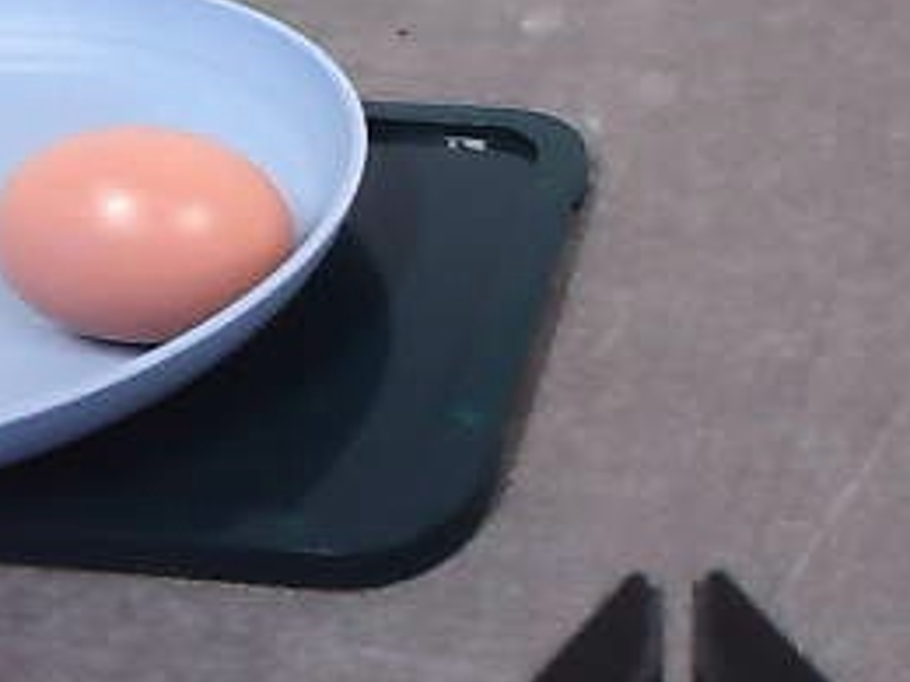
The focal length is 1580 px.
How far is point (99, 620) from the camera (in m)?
0.275
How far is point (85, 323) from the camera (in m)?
0.311
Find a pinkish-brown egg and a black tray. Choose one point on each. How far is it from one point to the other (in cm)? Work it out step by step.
Pinkish-brown egg: at (131, 236), depth ≈ 30.3 cm
Black tray: at (334, 456), depth ≈ 30.3 cm
Offset in the image plane ≈ 5.7 cm
Depth offset = 30.3 − 30.3 = 0.0 cm
Straight-line distance = √(offset in the image plane² + depth offset²) = √(5.7² + 0.0²) = 5.7 cm
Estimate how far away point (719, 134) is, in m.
0.419
